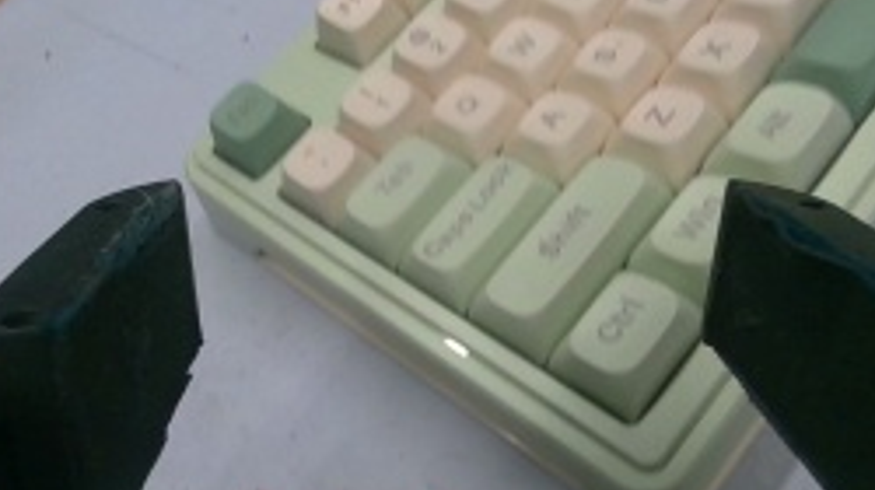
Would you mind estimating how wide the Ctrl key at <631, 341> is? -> 16 mm.
